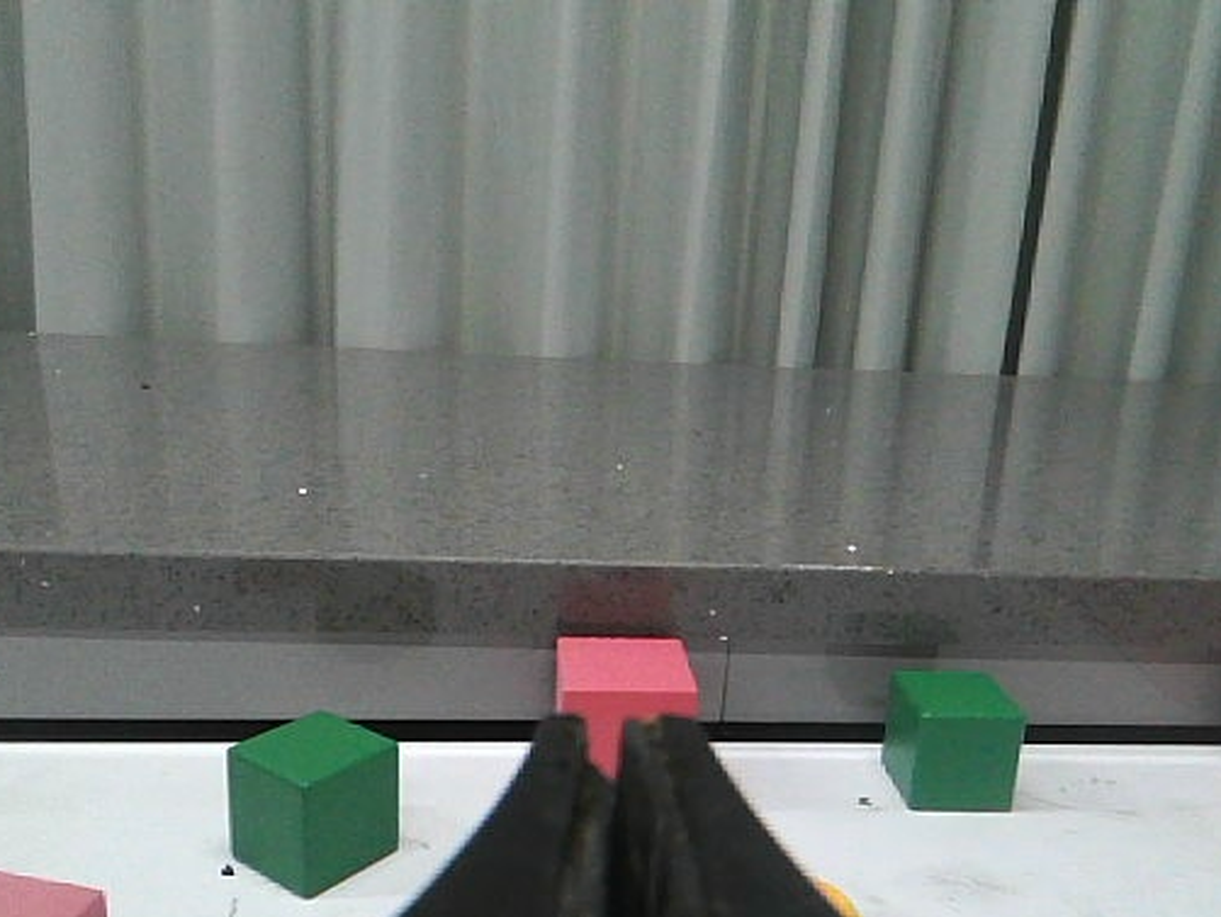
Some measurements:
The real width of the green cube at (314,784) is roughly 6.5 centimeters.
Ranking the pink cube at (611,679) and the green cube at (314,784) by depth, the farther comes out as the pink cube.
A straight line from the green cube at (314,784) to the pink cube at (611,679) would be 13.5 centimeters long.
